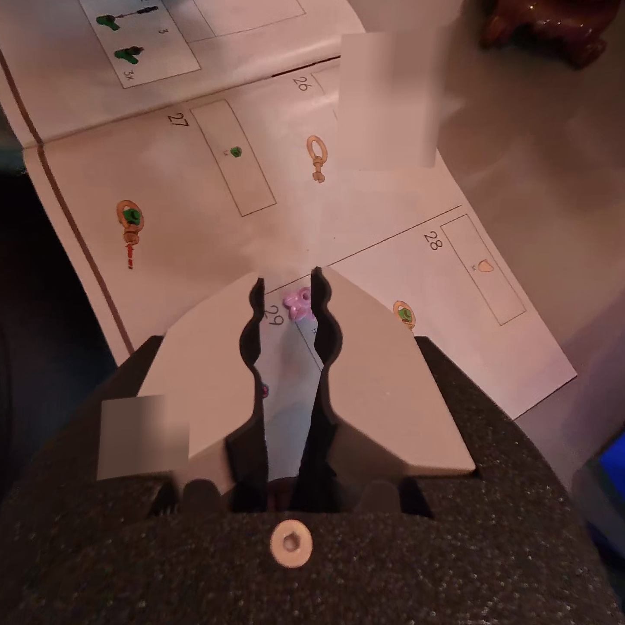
Estimate depth: the spot at (x=523, y=247). Tell me briefly.
Maybe 180 millimetres.
The spot at (x=493, y=269) or the spot at (x=232, y=584): which one is nearer the camera? Answer in a sentence.
The spot at (x=232, y=584) sits closer.
Quick check: how far is the spot at (x=232, y=584) from the spot at (x=493, y=269)? Tell me briefly.
Just about 170 millimetres.
